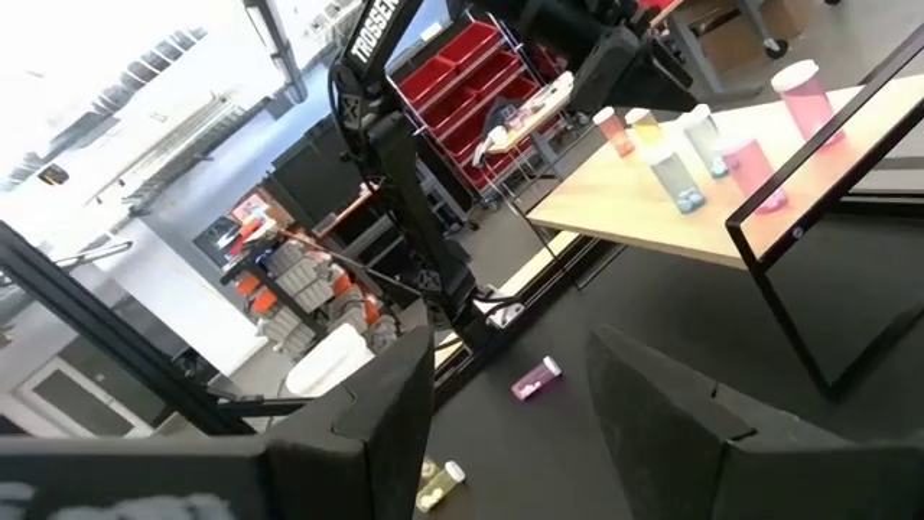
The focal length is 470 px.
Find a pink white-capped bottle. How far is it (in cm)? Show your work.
Location: (546, 370)
Edge pixels: (517, 396), (555, 363)
Apparent span = √((555 - 517)² + (396 - 363)²) = 50 px
True span ≈ 6.6 cm
Depth = focal length × true span / apparent span = 470 × 6.6 / 50 = 62.0 cm
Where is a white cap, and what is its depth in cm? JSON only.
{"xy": [800, 71], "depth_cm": 32.7}
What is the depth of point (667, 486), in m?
0.071
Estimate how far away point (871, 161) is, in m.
0.309
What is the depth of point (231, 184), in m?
4.445
